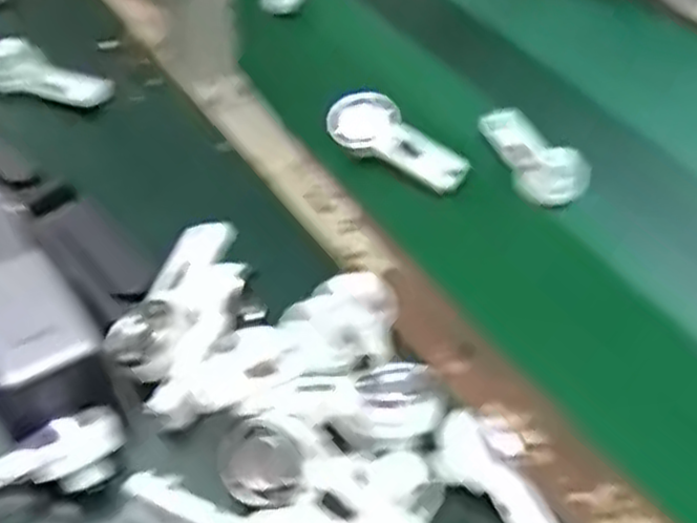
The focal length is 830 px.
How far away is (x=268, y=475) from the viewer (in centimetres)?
37.4

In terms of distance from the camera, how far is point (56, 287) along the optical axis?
0.429 meters

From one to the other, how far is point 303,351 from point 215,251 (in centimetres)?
8.4

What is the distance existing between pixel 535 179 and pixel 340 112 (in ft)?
0.457

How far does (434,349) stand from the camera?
44.9cm

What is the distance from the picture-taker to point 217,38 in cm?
58.0

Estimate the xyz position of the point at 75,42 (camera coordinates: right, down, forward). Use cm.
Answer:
(-19.9, -16.0, 60.4)

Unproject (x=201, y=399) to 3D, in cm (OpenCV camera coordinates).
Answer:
(-7.1, 6.6, 39.8)

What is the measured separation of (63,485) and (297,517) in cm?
10.5

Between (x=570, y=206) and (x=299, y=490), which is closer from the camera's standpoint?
(x=299, y=490)

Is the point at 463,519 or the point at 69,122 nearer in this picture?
the point at 463,519

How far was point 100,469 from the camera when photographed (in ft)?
1.210

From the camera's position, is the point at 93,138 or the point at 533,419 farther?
the point at 93,138

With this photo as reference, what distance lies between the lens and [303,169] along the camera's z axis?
21.58 inches

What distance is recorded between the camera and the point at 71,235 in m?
0.468

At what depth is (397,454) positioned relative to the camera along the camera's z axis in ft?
1.231

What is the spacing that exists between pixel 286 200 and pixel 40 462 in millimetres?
237

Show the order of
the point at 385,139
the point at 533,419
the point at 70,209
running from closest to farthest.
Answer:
the point at 533,419
the point at 70,209
the point at 385,139

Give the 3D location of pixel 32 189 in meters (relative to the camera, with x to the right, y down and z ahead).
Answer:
(-0.184, -0.042, 0.481)

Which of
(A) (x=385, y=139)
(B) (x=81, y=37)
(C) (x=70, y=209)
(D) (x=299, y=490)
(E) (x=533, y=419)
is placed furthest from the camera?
(B) (x=81, y=37)

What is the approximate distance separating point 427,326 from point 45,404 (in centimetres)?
20.2

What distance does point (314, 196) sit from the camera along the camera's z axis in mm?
536

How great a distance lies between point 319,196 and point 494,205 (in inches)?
4.60
